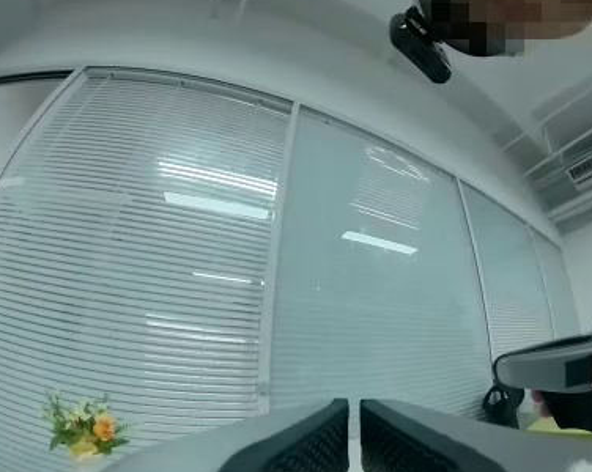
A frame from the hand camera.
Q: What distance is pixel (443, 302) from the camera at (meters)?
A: Approximately 0.886 m.
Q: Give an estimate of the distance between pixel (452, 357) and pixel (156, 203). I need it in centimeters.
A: Approximately 126.6 cm.
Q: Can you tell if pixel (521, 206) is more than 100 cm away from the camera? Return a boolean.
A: True
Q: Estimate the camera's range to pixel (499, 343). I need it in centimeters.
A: Approximately 88.8 cm.
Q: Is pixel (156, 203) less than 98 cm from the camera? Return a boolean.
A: True
